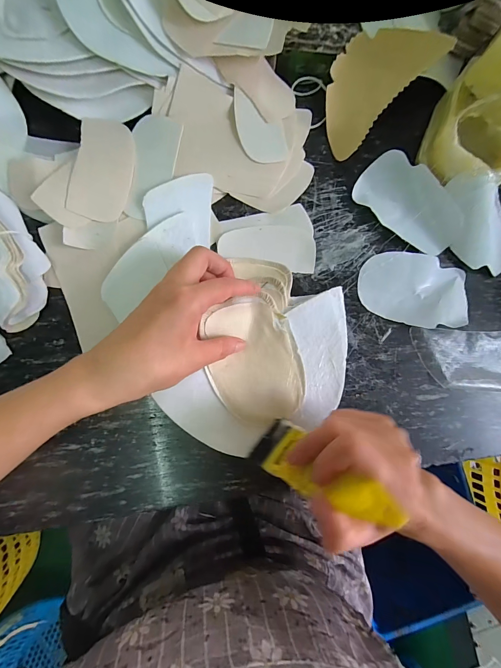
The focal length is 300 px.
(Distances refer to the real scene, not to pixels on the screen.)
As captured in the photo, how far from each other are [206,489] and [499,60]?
459mm

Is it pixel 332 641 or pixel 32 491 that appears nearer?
pixel 332 641

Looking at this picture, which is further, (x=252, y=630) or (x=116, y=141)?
(x=116, y=141)

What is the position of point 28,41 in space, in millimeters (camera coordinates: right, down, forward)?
(-184, -242, 252)

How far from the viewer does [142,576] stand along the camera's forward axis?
0.33m

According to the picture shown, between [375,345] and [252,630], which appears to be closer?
[252,630]

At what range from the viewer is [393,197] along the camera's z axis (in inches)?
12.06

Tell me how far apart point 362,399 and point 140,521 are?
292 mm

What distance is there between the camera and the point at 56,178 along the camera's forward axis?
255 millimetres

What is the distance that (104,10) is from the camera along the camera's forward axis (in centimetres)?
24.7

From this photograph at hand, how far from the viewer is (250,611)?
0.21 m

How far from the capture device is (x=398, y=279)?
302mm

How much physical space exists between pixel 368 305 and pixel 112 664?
1.068 ft

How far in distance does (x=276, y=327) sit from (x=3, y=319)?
0.22 m

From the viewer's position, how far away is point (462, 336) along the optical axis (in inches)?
12.04

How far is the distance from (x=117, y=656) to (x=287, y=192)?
37.5 centimetres

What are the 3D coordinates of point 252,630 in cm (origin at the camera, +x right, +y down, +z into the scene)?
(0.1, 18.9, 19.5)

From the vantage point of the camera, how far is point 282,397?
26.2 centimetres

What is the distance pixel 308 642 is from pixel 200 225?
0.32 metres

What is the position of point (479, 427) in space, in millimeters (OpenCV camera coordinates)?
(226, 92, 300)

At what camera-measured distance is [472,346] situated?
0.31 metres
